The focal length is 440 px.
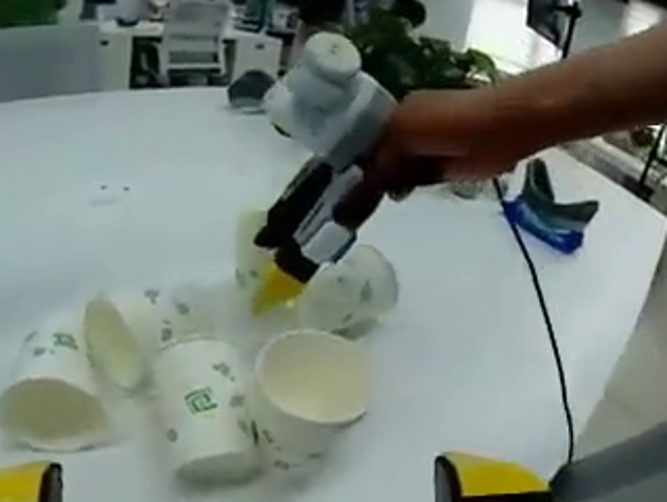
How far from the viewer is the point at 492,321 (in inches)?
20.34

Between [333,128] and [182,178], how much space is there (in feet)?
1.393

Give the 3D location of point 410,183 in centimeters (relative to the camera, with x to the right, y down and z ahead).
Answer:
(5.8, -5.0, 32.1)

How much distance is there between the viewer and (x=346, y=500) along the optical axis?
10.88 inches

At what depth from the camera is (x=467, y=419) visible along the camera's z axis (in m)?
0.372

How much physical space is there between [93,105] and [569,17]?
7.792ft

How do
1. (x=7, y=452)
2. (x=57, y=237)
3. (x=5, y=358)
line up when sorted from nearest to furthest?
(x=7, y=452), (x=5, y=358), (x=57, y=237)

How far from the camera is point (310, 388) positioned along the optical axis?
261 millimetres

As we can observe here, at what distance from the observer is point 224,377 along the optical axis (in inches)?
10.55

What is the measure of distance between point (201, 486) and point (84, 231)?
345 mm

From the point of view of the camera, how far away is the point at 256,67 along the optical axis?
124.93 inches

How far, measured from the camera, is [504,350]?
1.550 feet

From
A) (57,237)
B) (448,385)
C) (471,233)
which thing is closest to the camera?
(448,385)

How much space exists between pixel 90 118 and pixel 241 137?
0.331 m

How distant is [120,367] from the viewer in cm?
29.2

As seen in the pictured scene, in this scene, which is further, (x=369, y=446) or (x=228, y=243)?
(x=228, y=243)

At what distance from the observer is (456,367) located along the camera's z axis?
1.405 feet

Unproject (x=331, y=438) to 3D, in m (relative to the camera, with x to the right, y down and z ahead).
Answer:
(0.002, 0.110, 0.247)

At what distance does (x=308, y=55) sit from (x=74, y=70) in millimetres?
977

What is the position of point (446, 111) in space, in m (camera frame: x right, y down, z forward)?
(0.078, -0.091, 0.279)

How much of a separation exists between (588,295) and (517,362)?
0.298 meters

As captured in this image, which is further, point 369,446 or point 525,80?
point 369,446
